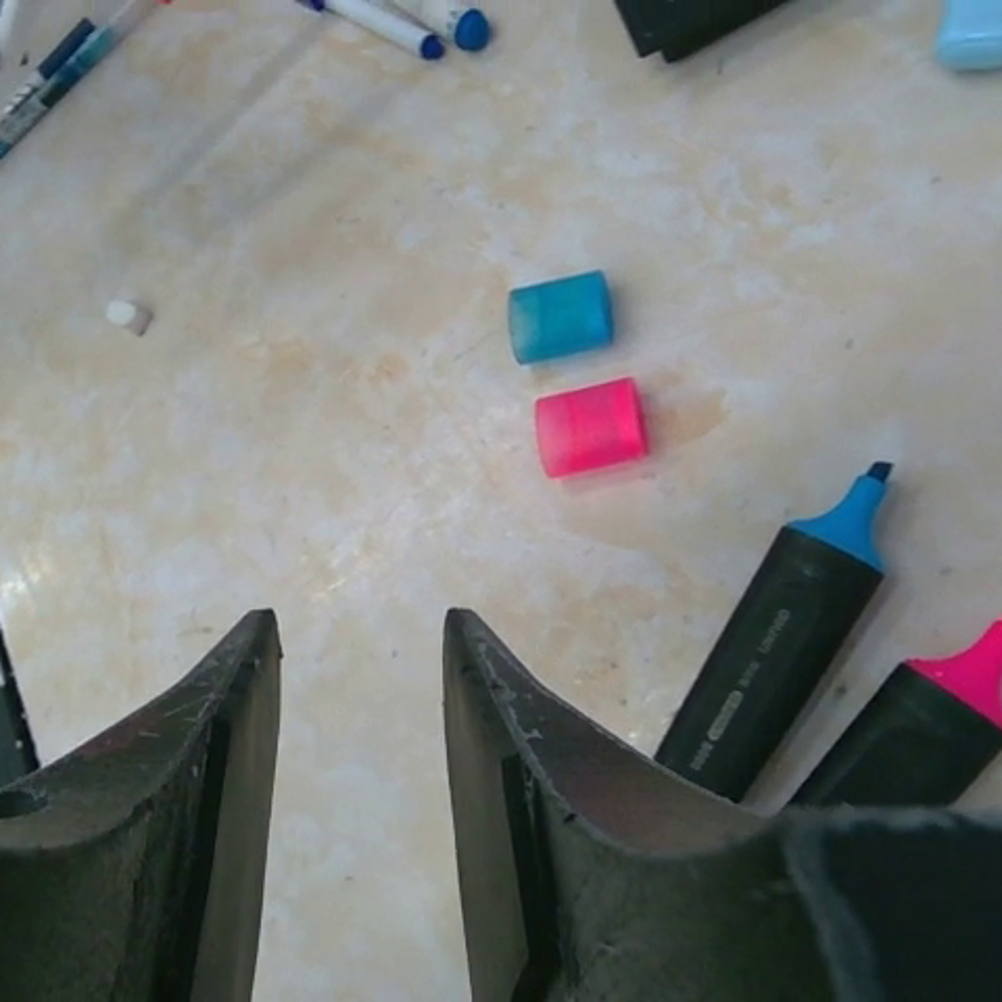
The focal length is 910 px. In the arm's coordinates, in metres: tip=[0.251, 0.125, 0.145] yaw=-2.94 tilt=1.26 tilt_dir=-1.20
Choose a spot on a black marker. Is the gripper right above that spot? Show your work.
Black marker: at (819, 575)
Going straight down, the gripper lands at: (584, 718)
Gap right in the picture ≈ 0.068 m
Gap up in the picture ≈ 0.030 m
Picture right, in the arm's axes = (cos(yaw), sin(yaw)) = (cos(-2.94), sin(-2.94)) = (-0.980, -0.200)
Picture up, in the arm's axes = (-sin(yaw), cos(yaw)) = (0.200, -0.980)
Move = gap right × picture right + gap up × picture up = 0.068 × (-0.980, -0.200) + 0.030 × (0.200, -0.980) = (-0.061, -0.043) m
Goal = tip + move = (0.251, 0.125) + (-0.061, -0.043) = (0.190, 0.082) m
Length of the move = √((-0.061)² + (-0.043)²) = 0.075 m
Lined up (within 0.02 m)? 0.075 ≥ 0.02, so no
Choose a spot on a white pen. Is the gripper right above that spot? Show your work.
White pen: at (420, 42)
Going straight down, the gripper lands at: (584, 718)
Gap right in the picture ≈ -0.043 m
Gap up in the picture ≈ 0.266 m
Picture right, in the arm's axes = (cos(yaw), sin(yaw)) = (cos(-2.94), sin(-2.94)) = (-0.980, -0.200)
Picture up, in the arm's axes = (-sin(yaw), cos(yaw)) = (0.200, -0.980)
Move = gap right × picture right + gap up × picture up = -0.043 × (-0.980, -0.200) + 0.266 × (0.200, -0.980) = (0.095, -0.252) m
Goal = tip + move = (0.251, 0.125) + (0.095, -0.252) = (0.346, -0.127) m
Length of the move = √(0.095² + (-0.252)²) = 0.269 m
Lined up (within 0.02 m)? 0.269 ≥ 0.02, so no
